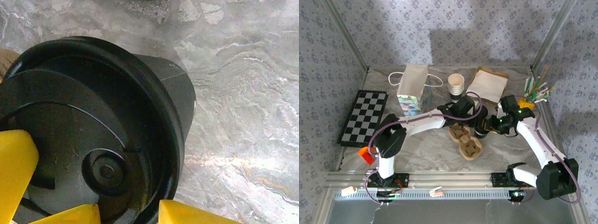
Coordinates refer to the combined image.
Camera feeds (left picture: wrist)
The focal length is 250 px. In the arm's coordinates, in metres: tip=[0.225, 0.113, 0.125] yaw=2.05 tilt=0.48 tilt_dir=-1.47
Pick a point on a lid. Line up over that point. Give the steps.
Lid: pixel (94, 150)
Going straight down, the gripper lands at: (129, 213)
Offset right in the image ≈ -0.009 m
Offset up in the image ≈ 0.027 m
Image right, in the arm's axes = (cos(yaw), sin(yaw)) = (cos(2.05), sin(2.05)) = (-0.461, 0.887)
Image up, in the arm's axes = (-sin(yaw), cos(yaw)) = (-0.887, -0.461)
Move = offset right × image right + offset up × image up = -0.009 × (-0.461, 0.887) + 0.027 × (-0.887, -0.461) = (-0.020, -0.020) m
Target = tip + move = (0.225, 0.113) + (-0.020, -0.020) = (0.205, 0.093) m
Distance to move = √((-0.020)² + (-0.020)²) = 0.028 m
Lined up to begin with (within 0.02 m)? 0.028 ≥ 0.02, so no
